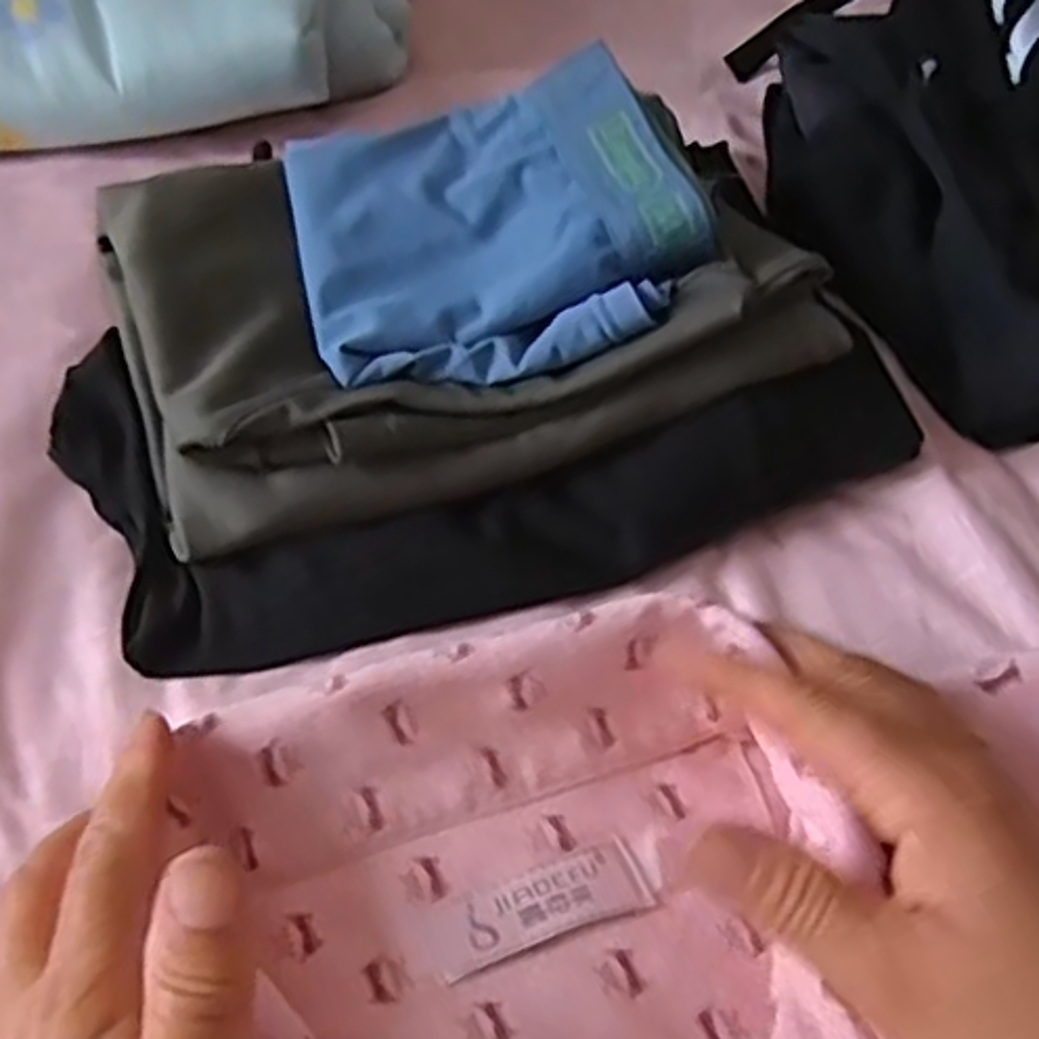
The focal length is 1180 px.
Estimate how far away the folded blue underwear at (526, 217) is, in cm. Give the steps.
Edge pixels: (305, 299), (693, 169)
Physical size: about 14.6 cm
Size in the image = sqrt((693 - 305)^2 + (299 - 169)^2) = 409 px
Depth = focal length * physical size / size in the image = 1180 * 14.6 / 409 = 42.1 cm
